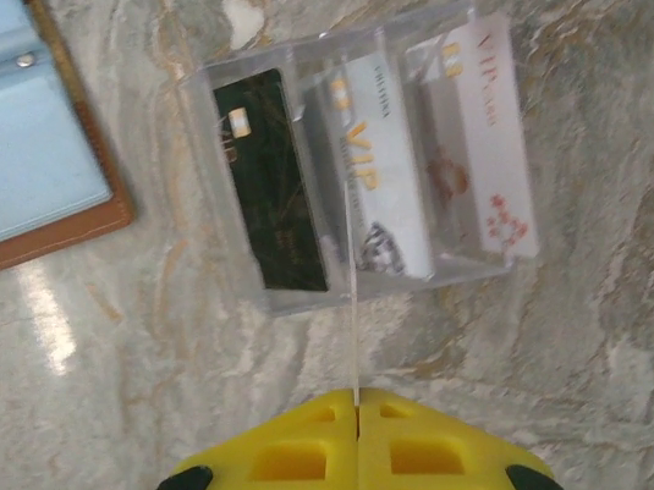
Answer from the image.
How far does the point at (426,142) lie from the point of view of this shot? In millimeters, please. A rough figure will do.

203 mm

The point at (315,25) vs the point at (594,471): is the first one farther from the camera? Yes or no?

No

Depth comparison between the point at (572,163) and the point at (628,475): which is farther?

The point at (628,475)

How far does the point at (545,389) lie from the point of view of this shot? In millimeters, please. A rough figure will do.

272 mm

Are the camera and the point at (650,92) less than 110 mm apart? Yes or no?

No

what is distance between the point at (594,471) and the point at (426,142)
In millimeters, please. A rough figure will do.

237 mm

